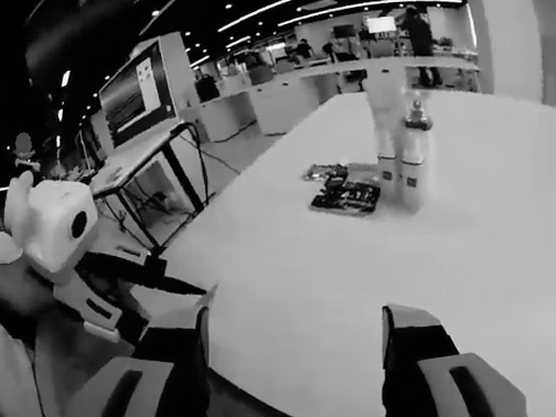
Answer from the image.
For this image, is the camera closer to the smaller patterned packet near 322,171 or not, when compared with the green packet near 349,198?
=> No.
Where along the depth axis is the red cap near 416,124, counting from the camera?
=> 25.4 cm.
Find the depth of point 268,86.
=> 266.4 cm.
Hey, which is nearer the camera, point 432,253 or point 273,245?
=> Point 432,253.
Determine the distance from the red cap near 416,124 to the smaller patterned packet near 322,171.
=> 24.5 cm.
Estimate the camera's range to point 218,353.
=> 23.3 cm.
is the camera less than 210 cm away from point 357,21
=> No.
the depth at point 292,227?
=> 37.1 cm.
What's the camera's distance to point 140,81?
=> 47.9 cm.
